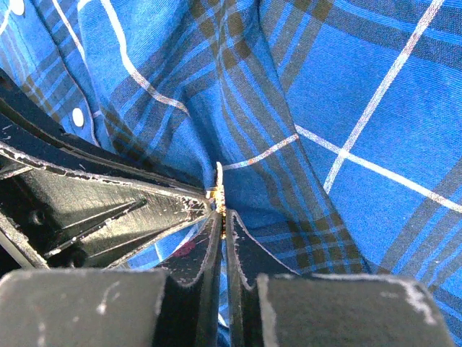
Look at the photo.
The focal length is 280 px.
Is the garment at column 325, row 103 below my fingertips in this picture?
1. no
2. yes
1
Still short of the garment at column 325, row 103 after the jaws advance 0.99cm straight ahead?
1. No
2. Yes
2
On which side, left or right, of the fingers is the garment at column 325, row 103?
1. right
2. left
1
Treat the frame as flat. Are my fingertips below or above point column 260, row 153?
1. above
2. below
2
